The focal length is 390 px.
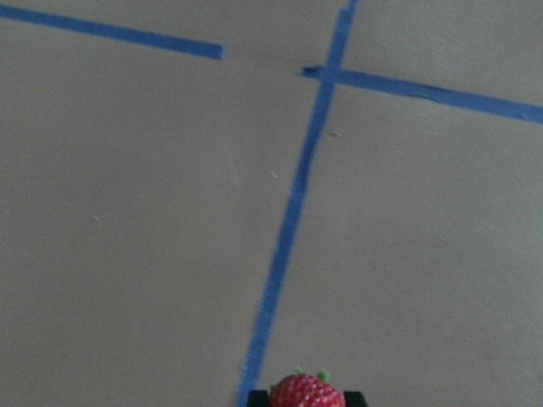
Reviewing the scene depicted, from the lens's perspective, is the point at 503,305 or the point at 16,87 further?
the point at 16,87

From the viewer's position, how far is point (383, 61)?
10.72 inches

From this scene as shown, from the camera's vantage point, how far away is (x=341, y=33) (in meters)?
0.282

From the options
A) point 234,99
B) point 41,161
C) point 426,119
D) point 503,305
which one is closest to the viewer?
point 503,305

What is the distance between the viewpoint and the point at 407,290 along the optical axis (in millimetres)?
244

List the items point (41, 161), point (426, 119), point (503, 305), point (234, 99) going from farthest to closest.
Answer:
1. point (41, 161)
2. point (234, 99)
3. point (426, 119)
4. point (503, 305)

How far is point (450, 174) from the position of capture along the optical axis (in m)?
0.251

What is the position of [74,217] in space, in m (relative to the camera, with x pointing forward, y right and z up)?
(0.298, -0.151, -0.012)

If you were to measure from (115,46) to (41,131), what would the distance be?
92 mm

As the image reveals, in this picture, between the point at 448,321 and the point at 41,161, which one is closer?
the point at 448,321

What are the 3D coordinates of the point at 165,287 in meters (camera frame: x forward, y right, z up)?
(0.273, -0.075, -0.059)

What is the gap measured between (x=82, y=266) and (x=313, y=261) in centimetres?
16.9

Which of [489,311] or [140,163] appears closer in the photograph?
[489,311]

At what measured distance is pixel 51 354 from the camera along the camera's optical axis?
0.279 meters

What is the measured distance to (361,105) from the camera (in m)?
0.270

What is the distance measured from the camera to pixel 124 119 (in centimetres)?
30.6

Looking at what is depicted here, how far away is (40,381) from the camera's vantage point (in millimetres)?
278

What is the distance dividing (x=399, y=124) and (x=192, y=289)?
18.0 cm

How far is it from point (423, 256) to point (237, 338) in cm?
13.0

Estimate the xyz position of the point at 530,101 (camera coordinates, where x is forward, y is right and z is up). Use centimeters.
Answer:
(24.9, 16.5, 6.4)

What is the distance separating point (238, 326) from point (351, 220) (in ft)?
0.336

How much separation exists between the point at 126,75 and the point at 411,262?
0.255m

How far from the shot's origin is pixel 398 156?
0.259 metres
